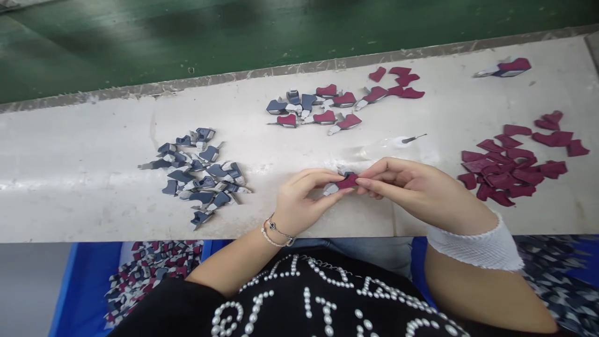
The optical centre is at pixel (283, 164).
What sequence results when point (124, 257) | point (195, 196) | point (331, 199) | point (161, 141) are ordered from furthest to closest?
point (124, 257), point (161, 141), point (195, 196), point (331, 199)

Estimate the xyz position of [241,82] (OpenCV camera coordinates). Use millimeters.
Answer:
(-87, -224, 301)

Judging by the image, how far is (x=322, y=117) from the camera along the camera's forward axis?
0.26 metres

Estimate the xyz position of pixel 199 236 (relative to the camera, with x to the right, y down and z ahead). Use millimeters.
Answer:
(-160, 182, 280)

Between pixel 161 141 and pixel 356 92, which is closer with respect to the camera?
pixel 356 92

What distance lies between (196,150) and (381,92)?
364 mm

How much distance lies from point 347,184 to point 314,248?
24.3cm

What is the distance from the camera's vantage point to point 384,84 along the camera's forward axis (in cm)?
26.5

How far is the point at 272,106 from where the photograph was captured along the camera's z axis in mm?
266

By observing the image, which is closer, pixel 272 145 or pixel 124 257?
pixel 272 145

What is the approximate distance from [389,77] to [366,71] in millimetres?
44

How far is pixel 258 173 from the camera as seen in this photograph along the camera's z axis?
0.908 feet

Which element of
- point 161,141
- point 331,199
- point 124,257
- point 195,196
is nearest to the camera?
point 331,199

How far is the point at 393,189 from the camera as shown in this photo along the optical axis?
0.553 feet

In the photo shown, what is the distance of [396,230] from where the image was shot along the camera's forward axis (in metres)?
0.24

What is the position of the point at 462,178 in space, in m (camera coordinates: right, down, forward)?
(0.289, 0.029, 0.235)

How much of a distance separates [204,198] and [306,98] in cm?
30.1

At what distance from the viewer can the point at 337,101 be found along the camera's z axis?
257 mm

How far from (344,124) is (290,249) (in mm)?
350

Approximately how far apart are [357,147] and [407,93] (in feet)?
0.50

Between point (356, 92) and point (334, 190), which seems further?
point (356, 92)

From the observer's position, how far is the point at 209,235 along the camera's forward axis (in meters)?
0.28

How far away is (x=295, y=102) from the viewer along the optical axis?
266 mm
